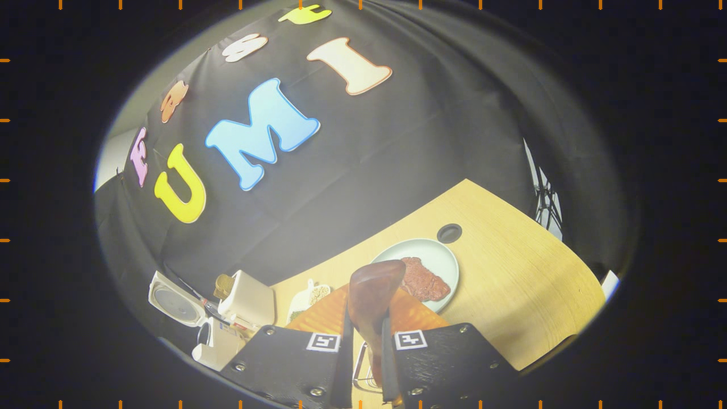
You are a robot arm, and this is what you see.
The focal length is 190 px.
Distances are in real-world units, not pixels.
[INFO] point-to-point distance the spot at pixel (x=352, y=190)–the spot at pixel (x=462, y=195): 330 millimetres
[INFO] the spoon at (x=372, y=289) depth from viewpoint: 79 millimetres
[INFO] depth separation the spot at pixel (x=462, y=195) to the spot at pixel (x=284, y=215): 160 millimetres
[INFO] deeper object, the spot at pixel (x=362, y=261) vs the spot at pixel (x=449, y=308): the spot at pixel (x=362, y=261)
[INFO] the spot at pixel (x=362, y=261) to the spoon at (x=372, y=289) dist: 374 millimetres
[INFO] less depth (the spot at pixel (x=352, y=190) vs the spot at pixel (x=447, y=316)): the spot at pixel (x=447, y=316)
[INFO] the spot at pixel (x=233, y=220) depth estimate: 548 millimetres
